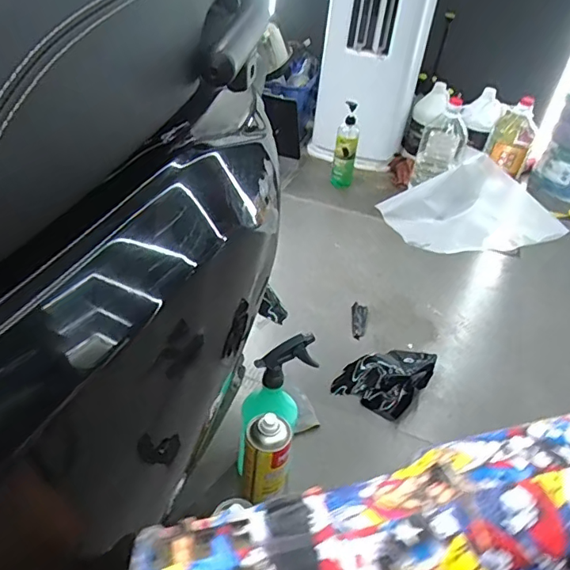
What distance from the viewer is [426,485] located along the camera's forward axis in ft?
0.673

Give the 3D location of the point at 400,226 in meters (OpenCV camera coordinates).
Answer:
(0.392, -0.199, 1.741)

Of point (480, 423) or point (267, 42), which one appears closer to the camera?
point (480, 423)

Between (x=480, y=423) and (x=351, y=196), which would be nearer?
(x=480, y=423)

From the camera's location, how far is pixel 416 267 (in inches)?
60.78

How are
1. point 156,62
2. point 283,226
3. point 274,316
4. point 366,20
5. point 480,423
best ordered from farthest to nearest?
point 366,20 > point 283,226 > point 274,316 > point 480,423 > point 156,62

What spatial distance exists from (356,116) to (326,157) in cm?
24.1

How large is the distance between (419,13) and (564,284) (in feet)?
3.237

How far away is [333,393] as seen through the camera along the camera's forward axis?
1.110 meters

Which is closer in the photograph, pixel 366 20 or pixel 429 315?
pixel 429 315

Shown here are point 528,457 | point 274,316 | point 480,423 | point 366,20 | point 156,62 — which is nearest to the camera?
point 528,457

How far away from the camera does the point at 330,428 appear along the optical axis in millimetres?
1039

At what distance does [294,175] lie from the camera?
187.4 cm

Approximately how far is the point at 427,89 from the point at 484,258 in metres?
0.785

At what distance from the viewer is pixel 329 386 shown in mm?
1137

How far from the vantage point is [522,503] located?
0.191 m

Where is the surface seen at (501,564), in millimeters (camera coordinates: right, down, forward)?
(77, 99, 184)

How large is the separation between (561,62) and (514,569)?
1931mm

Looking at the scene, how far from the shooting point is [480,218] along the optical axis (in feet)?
5.858

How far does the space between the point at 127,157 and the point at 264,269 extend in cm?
23.6

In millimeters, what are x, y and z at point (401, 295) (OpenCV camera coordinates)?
(315, 29, 1391)

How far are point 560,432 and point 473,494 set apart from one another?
0.052 meters

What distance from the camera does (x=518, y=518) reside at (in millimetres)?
187
